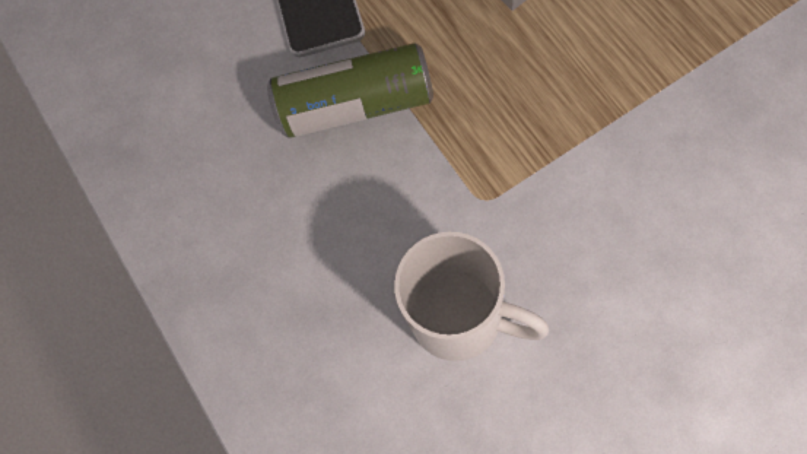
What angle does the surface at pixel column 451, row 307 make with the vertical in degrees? About 90 degrees
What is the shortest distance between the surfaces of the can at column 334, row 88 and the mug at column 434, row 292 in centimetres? About 14.4 cm
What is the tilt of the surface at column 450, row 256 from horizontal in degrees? About 90 degrees
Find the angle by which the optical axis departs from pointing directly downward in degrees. About 19 degrees
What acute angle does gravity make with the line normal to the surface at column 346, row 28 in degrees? About 0 degrees
